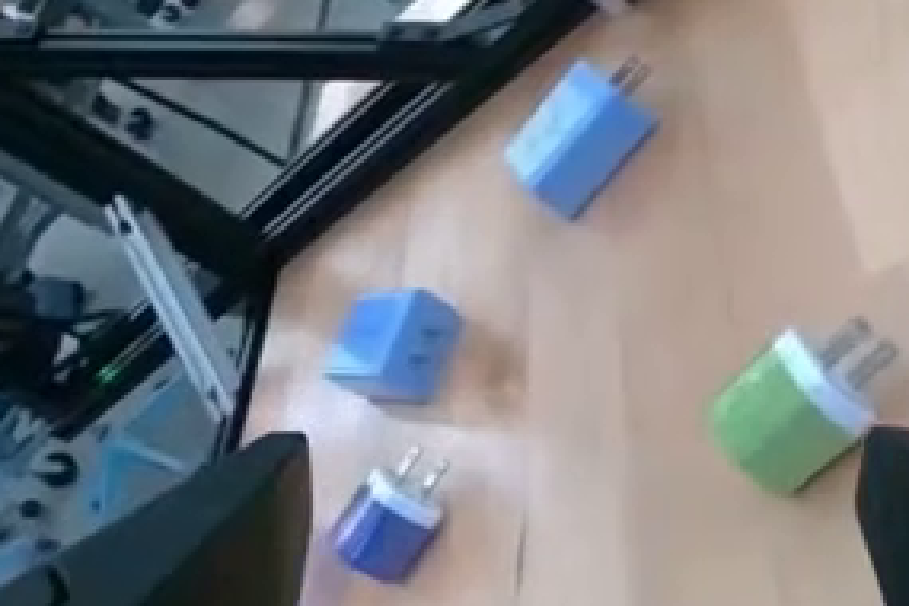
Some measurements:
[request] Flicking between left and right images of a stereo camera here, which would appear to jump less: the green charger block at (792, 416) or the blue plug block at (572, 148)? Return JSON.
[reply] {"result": "the blue plug block"}
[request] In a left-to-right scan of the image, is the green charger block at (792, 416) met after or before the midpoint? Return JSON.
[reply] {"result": "after"}
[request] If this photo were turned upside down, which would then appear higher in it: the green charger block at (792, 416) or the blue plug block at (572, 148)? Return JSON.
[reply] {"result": "the green charger block"}
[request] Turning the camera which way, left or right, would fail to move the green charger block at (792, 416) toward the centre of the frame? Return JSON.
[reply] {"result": "left"}
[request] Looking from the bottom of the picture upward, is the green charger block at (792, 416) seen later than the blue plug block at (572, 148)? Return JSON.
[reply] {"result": "no"}
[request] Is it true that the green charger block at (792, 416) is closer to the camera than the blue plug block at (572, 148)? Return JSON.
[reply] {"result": "yes"}
